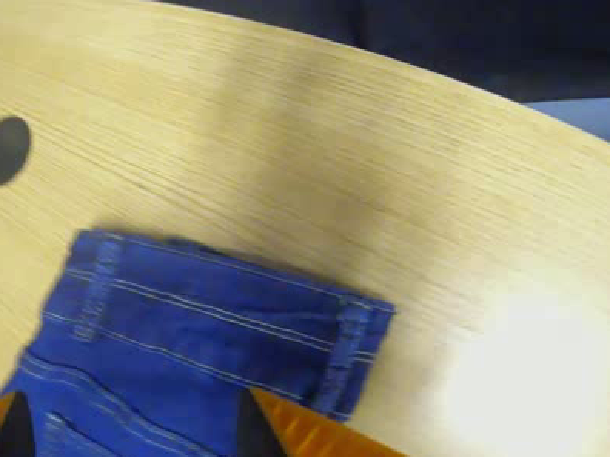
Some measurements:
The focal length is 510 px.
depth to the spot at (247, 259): 23.1 centimeters
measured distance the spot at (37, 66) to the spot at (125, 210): 15.0 centimeters
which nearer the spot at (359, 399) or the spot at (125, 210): The spot at (359, 399)
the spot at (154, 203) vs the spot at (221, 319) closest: The spot at (221, 319)
